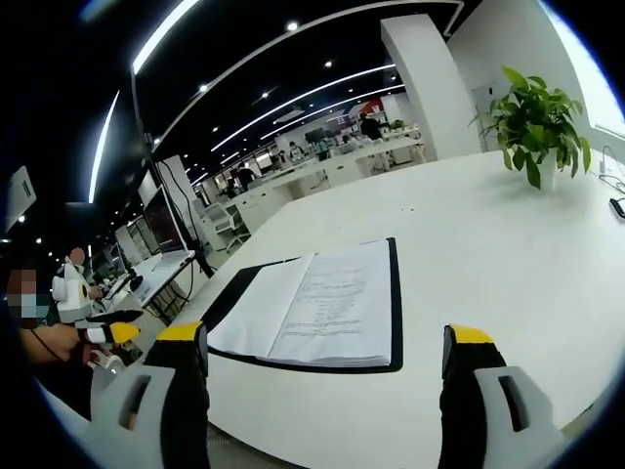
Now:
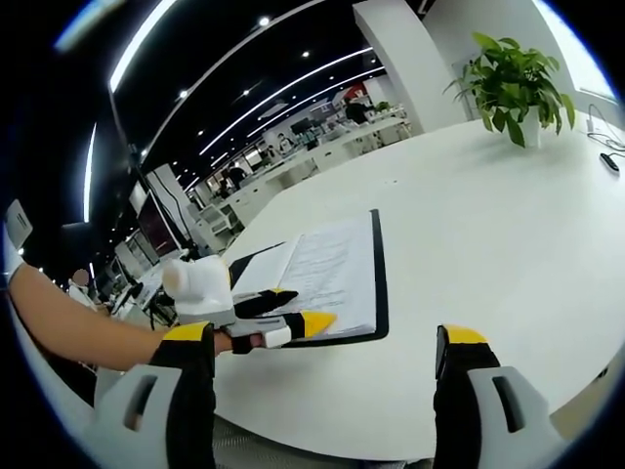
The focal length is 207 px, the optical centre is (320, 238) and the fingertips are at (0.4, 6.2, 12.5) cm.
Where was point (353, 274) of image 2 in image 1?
[370, 304]
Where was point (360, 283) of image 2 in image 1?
[377, 315]
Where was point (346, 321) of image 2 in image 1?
[361, 351]
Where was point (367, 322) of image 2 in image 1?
[382, 355]
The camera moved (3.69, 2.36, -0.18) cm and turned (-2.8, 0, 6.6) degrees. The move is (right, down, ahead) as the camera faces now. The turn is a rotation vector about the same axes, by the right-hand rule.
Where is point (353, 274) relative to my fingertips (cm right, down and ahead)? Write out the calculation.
In image 1: (370, 304)
Lens distortion: too large to triangulate
Depth by eye: about 31.2 cm
Right of the camera = (x - centre x) * depth / focal length = (353 - 320) * 31.2 / 207 = 5.0 cm
Down from the camera = (y - centre y) * depth / focal length = (274 - 238) * 31.2 / 207 = 5.4 cm
Offset = (right, down, depth) - fingertips = (5.0, 5.4, 31.2) - (0.4, 6.2, 12.5) = (4.6, -0.8, 18.7) cm
Between the fingers? no
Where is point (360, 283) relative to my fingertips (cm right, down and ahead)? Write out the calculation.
In image 1: (377, 315)
Lens distortion: too large to triangulate
Depth by eye: about 28.6 cm
Right of the camera: about 5.7 cm
Down from the camera: about 6.4 cm
Offset = (right, down, depth) - fingertips = (5.7, 6.4, 28.6) - (0.4, 6.2, 12.5) = (5.3, 0.2, 16.1) cm
Between the fingers? no
